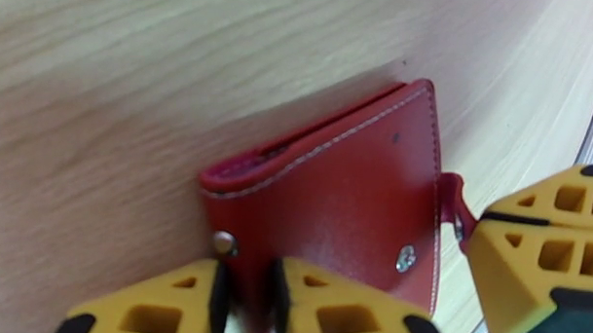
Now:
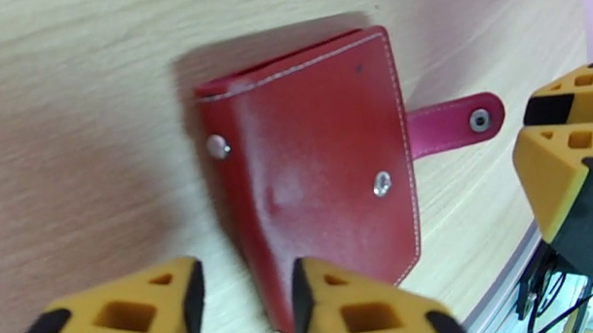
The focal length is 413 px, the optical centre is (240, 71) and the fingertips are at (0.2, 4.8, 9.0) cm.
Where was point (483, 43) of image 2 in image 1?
[512, 75]
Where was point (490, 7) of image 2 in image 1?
[522, 30]
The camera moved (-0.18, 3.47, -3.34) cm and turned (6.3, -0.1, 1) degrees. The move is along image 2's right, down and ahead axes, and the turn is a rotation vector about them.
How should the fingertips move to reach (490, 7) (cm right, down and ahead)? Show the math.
Same point in image 1: (522, 30)
Lens distortion: small
Without the rotation = (522, 30) rotated by (-6.3, 0.1, -1) degrees = (521, 71)
Parallax in y = 71 − 7 = 64 px
Pixels from centre = 71 − 71 = 0 px
Depth = (focal length × move down − pixels from centre × move ahead) ÷ parallax = (413 × 3.47 − 0 × (-3.34)) ÷ 64 = (1433.11 − 0) ÷ 64 = 1433.11 ÷ 64 = 22.4 cm
Right of the camera ≈ 16.0 cm
Down from the camera ≈ -4.1 cm
From the fingertips = (right, down, depth) − fingertips = (16.0, -4.1, 22.4) − (0.2, 4.8, 9.0) = (15.8, -8.9, 13.4) cm
Is that point where the fingertips would close? no
